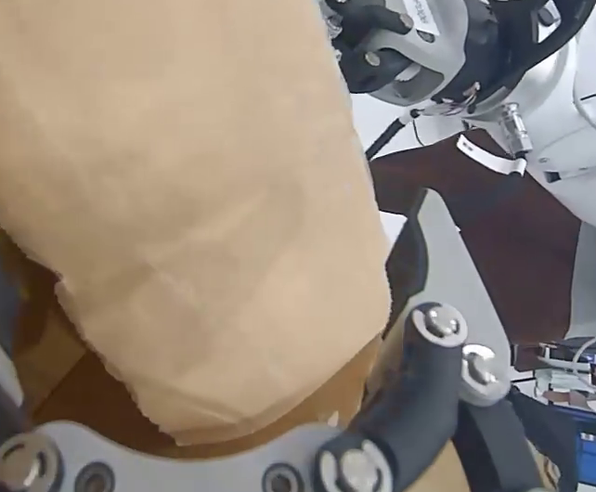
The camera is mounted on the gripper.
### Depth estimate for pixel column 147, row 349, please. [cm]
Roughly 14.6 centimeters.

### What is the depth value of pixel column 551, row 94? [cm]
Roughly 26.1 centimeters.

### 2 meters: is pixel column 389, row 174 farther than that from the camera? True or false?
False.

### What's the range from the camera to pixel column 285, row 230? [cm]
Roughly 14.9 centimeters.

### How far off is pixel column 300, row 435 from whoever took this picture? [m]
Roughly 0.069 meters.

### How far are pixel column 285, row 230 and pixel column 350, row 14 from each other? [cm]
Roughly 11.6 centimeters.

